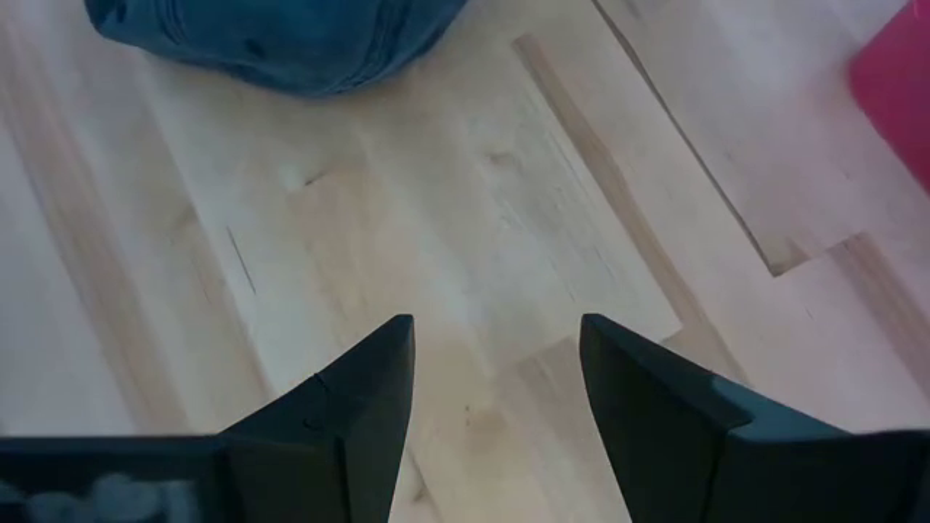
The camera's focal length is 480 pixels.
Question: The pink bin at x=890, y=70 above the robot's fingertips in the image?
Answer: yes

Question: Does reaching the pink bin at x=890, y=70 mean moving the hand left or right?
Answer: right

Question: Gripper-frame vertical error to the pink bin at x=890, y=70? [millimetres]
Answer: 62 millimetres up

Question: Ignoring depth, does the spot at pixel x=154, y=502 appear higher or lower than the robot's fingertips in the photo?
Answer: lower

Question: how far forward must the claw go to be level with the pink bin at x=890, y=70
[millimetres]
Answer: 105 millimetres

